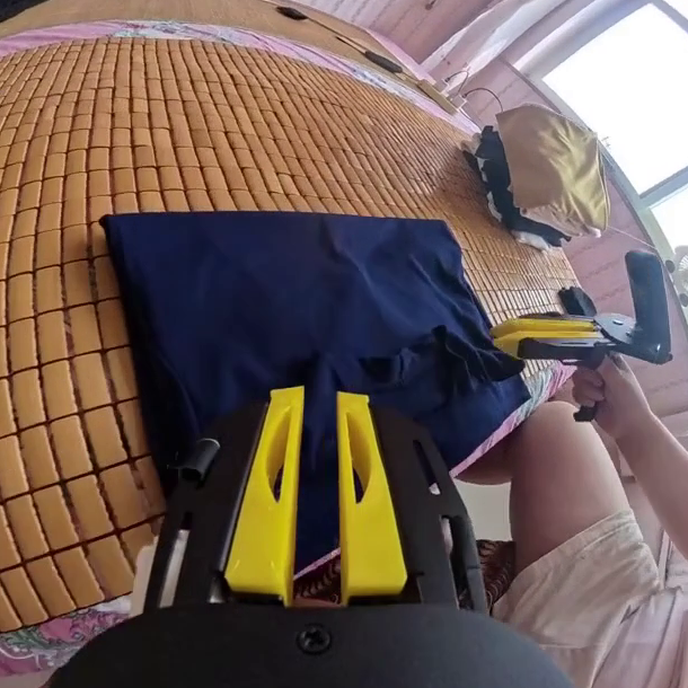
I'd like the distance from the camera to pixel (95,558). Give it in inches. Close to 5.6 inches.
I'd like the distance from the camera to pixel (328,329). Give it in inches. Close to 12.7 inches.
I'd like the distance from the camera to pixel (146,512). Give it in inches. Close to 6.9 inches.
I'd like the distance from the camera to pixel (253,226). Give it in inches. Close to 12.9 inches.
